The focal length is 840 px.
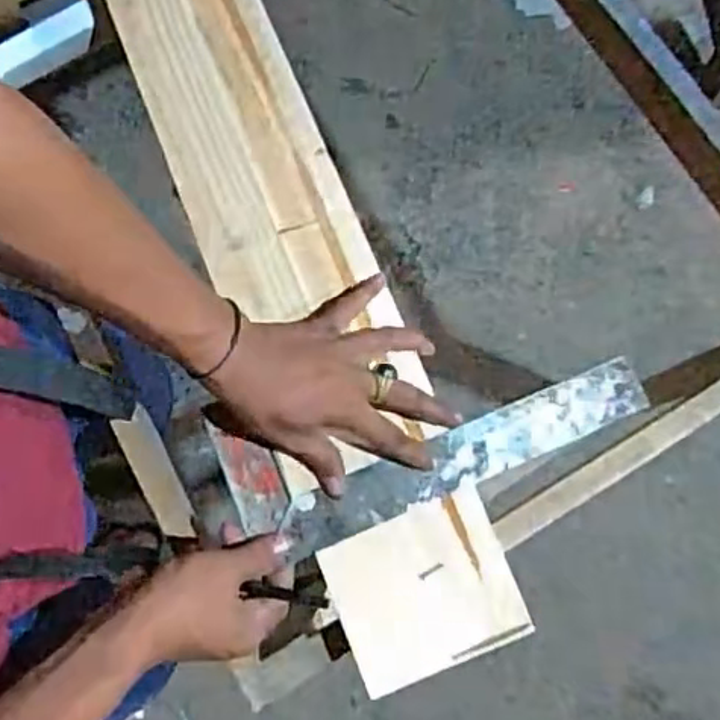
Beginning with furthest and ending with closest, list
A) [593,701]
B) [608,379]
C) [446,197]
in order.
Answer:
[446,197], [593,701], [608,379]

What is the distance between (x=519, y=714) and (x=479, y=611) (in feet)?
2.81

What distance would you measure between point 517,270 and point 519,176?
0.572 feet

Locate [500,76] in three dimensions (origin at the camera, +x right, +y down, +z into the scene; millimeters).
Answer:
(263, -529, 1538)

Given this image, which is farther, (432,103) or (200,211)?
(432,103)

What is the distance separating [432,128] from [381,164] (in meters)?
0.12

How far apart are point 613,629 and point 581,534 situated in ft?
0.48

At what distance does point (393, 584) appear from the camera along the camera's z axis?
61.1 centimetres

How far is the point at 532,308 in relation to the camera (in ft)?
4.88

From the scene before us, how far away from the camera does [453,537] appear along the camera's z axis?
2.023 feet

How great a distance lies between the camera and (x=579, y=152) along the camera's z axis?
4.964 feet

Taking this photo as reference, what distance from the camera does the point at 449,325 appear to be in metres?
1.47

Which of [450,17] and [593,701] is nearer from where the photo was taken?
[593,701]

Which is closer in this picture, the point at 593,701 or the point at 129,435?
the point at 129,435

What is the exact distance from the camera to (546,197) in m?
1.51

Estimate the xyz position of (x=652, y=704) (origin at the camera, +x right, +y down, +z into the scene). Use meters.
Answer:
(0.440, 0.514, 1.378)

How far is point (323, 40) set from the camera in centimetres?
156.1

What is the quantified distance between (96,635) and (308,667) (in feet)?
0.67

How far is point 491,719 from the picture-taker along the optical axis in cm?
136.4

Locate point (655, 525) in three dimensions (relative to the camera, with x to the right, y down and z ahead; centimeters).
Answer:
(47.9, 26.3, 144.8)

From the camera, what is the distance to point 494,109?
5.021 ft

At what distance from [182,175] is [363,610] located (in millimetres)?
358

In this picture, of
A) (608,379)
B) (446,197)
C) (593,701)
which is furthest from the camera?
(446,197)
